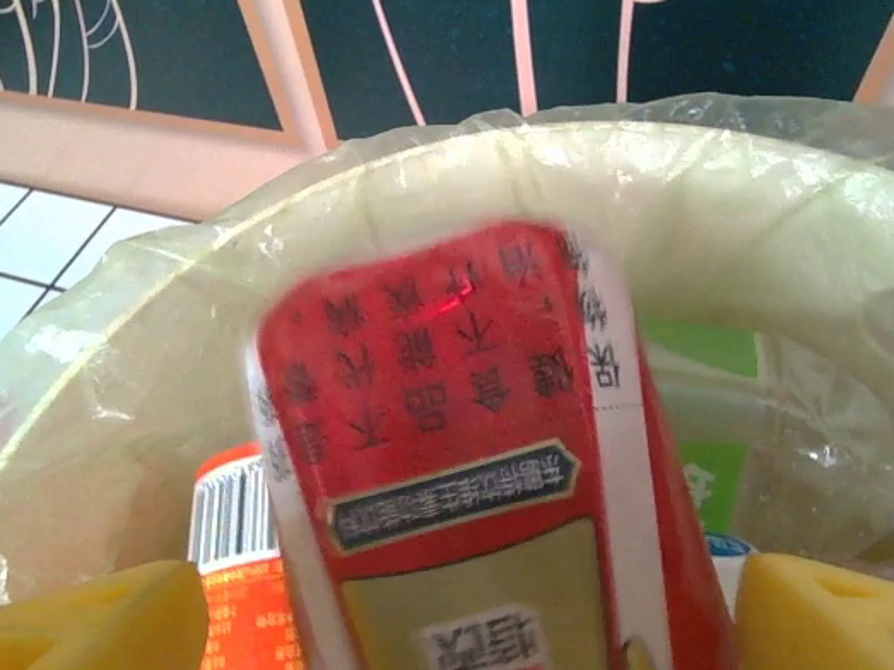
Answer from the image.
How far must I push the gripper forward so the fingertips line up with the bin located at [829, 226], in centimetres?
9.7 centimetres.
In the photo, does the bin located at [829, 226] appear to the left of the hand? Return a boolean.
false
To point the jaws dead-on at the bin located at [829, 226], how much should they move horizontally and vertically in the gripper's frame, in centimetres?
Right by 9.2 centimetres; up by 2.4 centimetres.
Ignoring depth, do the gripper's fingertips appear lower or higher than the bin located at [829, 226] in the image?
Lower.
